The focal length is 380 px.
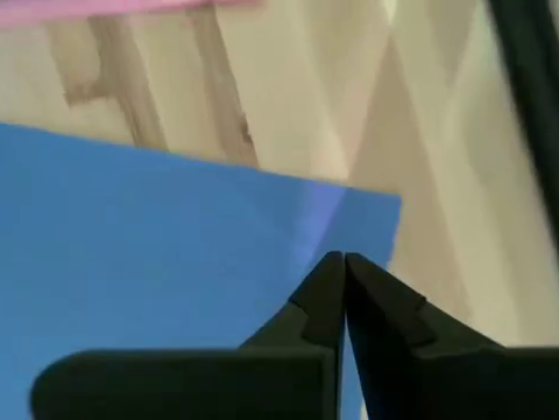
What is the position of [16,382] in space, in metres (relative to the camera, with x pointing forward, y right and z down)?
(0.214, -0.141, 0.093)

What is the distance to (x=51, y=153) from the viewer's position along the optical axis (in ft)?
0.708

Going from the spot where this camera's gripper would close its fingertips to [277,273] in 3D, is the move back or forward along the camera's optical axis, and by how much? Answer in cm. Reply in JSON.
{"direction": "forward", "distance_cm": 10.0}

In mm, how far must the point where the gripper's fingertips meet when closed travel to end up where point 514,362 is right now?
75

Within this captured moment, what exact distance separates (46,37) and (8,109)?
44mm

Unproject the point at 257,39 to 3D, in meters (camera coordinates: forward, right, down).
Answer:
(0.212, -0.012, -0.095)

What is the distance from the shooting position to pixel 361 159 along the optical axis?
0.206 metres

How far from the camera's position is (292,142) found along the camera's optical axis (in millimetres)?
209

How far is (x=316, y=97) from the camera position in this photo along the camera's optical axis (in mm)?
209

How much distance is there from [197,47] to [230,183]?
0.078 metres

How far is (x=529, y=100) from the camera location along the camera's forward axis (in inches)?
7.74

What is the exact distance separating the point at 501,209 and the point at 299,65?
0.137 meters

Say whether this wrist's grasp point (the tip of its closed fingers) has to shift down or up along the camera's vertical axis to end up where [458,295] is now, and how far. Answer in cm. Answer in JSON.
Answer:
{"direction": "down", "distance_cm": 2.9}

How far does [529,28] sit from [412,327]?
21.0 centimetres

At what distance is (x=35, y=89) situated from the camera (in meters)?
0.219

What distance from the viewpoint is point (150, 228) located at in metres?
0.213

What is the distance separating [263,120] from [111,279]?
0.395 ft

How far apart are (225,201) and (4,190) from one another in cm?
12.0

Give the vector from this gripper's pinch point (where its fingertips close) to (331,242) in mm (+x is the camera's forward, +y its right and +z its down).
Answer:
(98, 9, -1)

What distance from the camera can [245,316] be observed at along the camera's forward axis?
8.21 inches

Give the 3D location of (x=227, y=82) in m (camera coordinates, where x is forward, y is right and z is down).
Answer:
(0.213, -0.028, -0.071)

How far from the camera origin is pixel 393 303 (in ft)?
0.233
